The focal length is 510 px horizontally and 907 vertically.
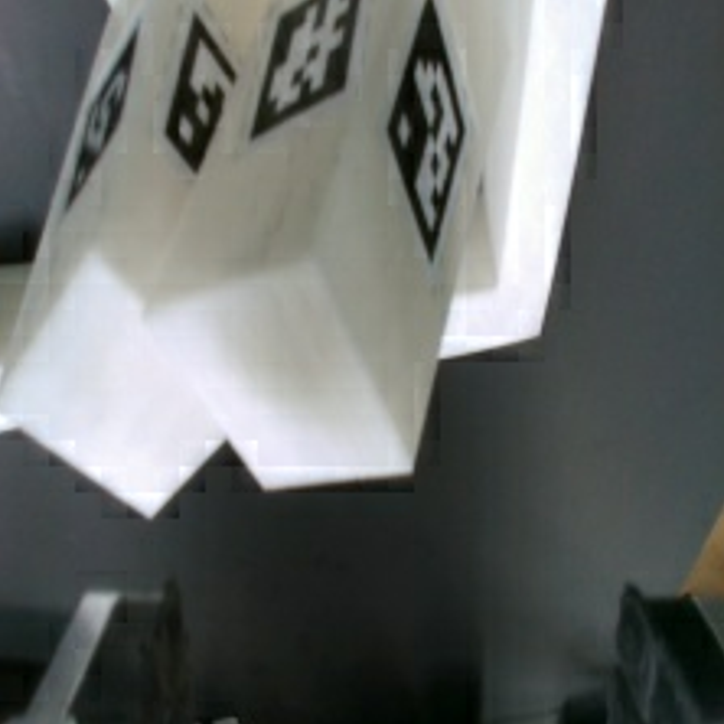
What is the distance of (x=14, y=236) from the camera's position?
0.197m

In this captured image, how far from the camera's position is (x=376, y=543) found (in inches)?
12.69

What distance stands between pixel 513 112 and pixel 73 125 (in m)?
0.147

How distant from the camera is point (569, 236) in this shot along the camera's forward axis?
0.218m

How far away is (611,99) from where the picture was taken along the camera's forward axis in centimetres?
19.0

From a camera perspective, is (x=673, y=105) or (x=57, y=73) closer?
(x=57, y=73)

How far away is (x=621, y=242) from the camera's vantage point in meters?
0.223

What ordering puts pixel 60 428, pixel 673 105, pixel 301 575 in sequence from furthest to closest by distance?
pixel 301 575
pixel 673 105
pixel 60 428

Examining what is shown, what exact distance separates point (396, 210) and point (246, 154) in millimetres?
28

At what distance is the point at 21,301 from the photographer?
19.4cm

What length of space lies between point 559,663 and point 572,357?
0.240 metres

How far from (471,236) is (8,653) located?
0.346m

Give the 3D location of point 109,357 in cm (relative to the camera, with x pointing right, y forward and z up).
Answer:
(-4.7, 9.6, 0.1)

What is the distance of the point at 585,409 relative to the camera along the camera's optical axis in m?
0.275

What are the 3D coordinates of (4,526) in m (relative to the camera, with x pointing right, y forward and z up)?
(-0.193, 0.281, -0.050)

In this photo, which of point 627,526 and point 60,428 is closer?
point 60,428

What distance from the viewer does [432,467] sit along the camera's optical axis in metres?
0.289

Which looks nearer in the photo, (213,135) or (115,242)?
(115,242)

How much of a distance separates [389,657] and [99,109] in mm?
341

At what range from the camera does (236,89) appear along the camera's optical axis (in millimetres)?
105

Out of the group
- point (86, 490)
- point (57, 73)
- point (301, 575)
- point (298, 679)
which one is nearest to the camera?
point (57, 73)

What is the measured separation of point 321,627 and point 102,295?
303mm

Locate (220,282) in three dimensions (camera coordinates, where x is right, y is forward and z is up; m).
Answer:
(-0.023, 0.082, 0.007)
